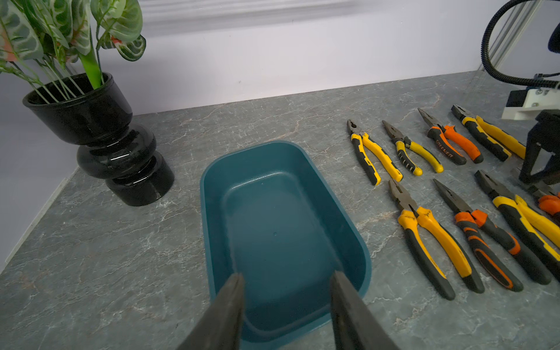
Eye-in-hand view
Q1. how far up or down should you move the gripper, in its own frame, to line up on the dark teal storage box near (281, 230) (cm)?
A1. down by 11.9

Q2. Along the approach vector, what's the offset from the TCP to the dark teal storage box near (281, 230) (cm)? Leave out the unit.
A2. 16.5

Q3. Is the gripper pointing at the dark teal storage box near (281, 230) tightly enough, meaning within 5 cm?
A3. No.

